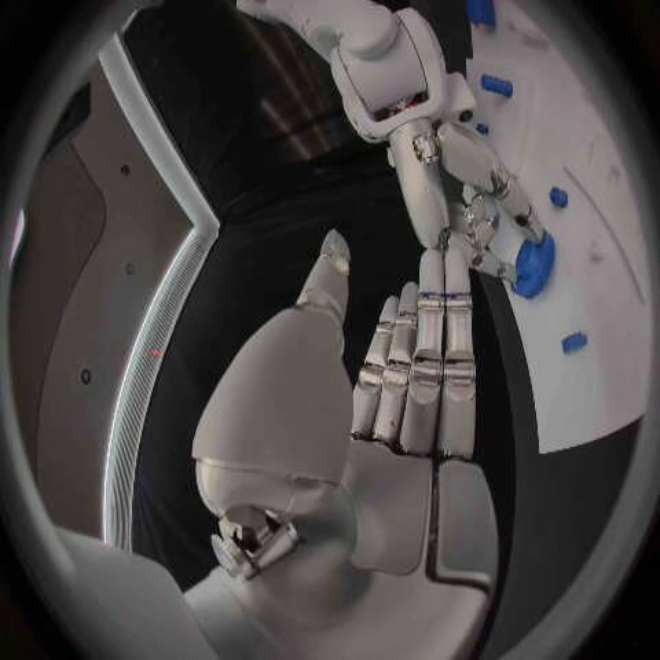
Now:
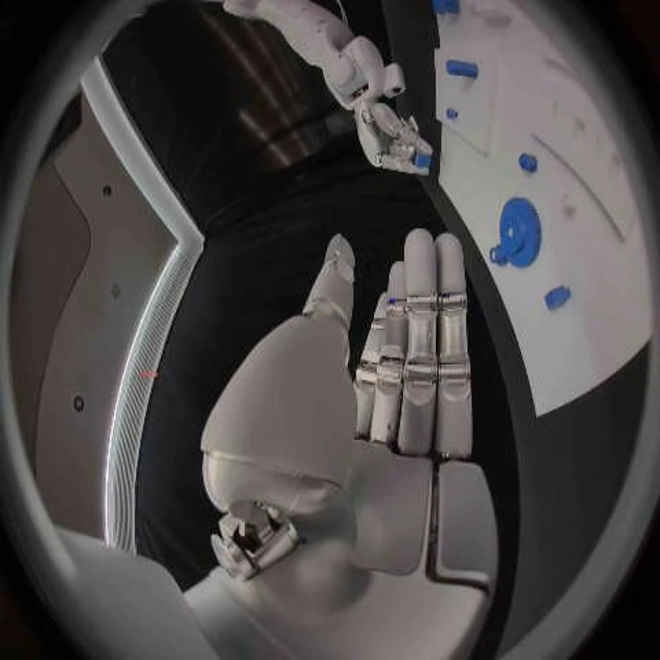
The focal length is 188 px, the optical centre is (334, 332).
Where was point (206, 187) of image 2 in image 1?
[225, 174]
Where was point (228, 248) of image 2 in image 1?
[244, 236]
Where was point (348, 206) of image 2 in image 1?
[366, 207]
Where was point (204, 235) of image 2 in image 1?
[219, 222]
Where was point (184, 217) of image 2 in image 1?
[201, 202]
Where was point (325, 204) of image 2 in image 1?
[343, 201]
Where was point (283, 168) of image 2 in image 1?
[303, 161]
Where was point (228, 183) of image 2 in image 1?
[247, 171]
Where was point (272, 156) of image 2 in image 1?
[293, 148]
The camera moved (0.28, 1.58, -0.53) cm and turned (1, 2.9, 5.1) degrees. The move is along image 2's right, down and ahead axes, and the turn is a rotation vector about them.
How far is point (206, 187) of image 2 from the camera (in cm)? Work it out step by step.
In image 1: (225, 174)
Lens distortion: too large to triangulate
Depth by eye ~ 118.3 cm
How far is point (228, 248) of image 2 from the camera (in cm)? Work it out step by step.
In image 1: (244, 236)
Lens distortion: too large to triangulate
Depth by eye ~ 127.1 cm
